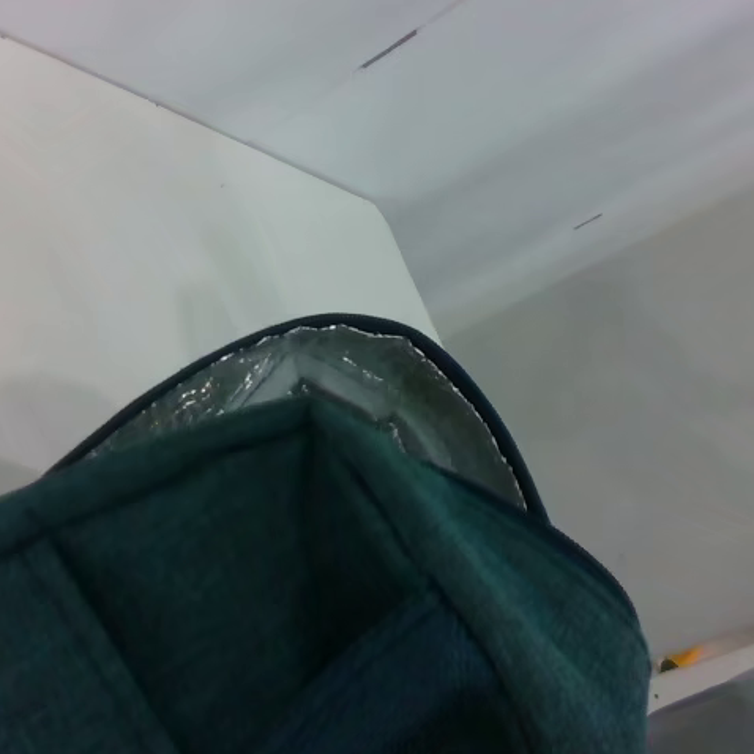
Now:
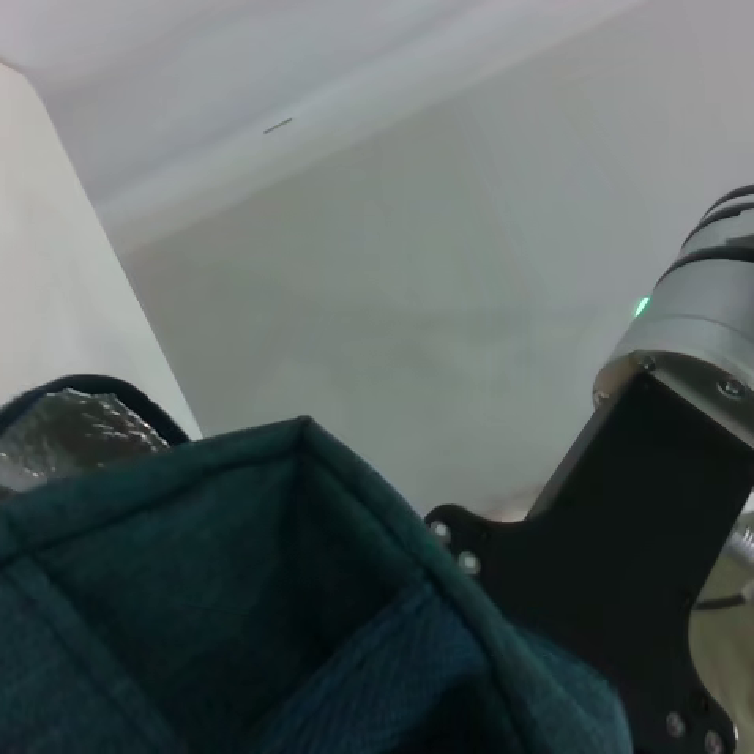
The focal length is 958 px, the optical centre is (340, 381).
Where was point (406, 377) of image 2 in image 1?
[721, 462]
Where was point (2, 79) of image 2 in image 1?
[357, 208]
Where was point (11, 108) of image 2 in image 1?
[364, 231]
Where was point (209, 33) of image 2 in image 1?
[528, 152]
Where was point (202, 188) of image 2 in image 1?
[513, 281]
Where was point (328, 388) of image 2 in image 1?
[637, 471]
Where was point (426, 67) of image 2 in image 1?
[740, 155]
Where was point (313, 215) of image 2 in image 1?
[620, 301]
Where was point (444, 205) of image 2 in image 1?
out of view
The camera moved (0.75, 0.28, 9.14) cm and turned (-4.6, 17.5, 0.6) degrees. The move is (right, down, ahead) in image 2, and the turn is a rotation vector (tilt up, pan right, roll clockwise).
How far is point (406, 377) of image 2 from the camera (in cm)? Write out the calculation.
Same point in image 1: (721, 462)
Lens distortion: small
With the camera's turn undone = (721, 462) rotated by (4.6, -17.5, -0.6) degrees = (410, 379)
Parallax in x = 410 − 406 = 4 px, too small to triangulate
Estimated depth ≈ 160.8 cm
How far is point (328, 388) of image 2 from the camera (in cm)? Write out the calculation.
Same point in image 1: (637, 471)
Lens distortion: small
With the camera's turn undone = (637, 471) rotated by (4.6, -17.5, -0.6) degrees = (335, 389)
Parallax in x = 335 − 328 = 7 px, too small to triangulate
Estimated depth ≈ 161.8 cm
